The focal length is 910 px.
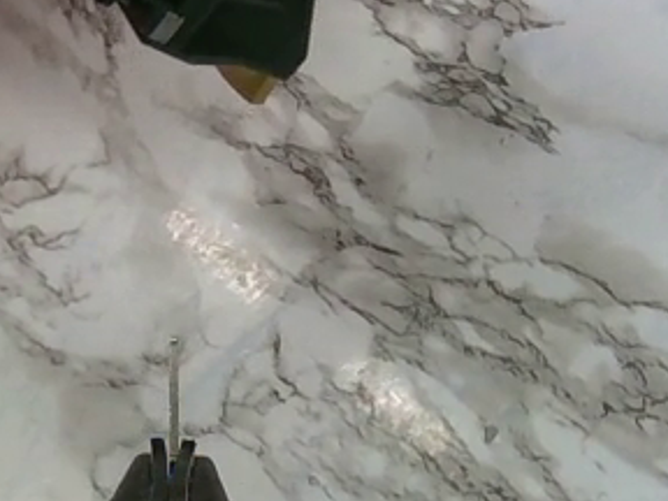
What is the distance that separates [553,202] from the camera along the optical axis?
0.379 metres

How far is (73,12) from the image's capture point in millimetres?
450

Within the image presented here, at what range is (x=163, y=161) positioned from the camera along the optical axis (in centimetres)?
41.3

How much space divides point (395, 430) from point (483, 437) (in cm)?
3.3

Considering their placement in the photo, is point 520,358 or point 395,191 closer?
point 520,358

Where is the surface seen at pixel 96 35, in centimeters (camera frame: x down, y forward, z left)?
(-10.3, 44.3, 11.5)

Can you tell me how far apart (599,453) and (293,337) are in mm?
125

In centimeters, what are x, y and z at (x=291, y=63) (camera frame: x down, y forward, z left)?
(-6.2, 31.8, 1.5)

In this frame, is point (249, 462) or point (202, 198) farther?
point (202, 198)

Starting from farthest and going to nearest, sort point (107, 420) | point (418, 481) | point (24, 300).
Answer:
point (24, 300), point (107, 420), point (418, 481)

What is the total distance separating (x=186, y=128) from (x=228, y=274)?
0.074m

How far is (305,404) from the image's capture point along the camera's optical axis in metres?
0.364

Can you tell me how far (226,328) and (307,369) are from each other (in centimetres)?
4.0

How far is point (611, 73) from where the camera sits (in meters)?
0.394

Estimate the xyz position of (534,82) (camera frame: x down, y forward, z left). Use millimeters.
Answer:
(-68, 399, -81)

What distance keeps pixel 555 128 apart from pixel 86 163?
205 mm

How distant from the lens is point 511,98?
39.7 cm

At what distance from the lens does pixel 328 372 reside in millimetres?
368

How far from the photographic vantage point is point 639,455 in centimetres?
34.0

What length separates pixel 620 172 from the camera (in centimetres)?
37.9

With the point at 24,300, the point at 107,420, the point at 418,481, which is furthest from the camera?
the point at 24,300

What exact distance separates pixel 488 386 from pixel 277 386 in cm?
8.3

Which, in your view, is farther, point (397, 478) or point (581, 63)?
point (581, 63)
